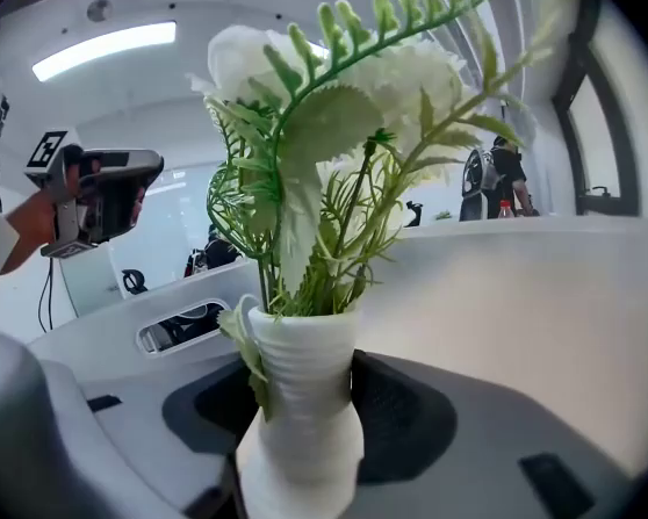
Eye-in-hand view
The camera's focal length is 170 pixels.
Input: What's the z-distance of point (182, 226) from the camera?
Output: 6.5ft.
Input: distance camera point (191, 130)
Output: 5.9ft.
Input: Say the depth of point (195, 172).
Output: 6.5ft.
Input: Quick one: depth of point (182, 193)?
Output: 6.4ft.
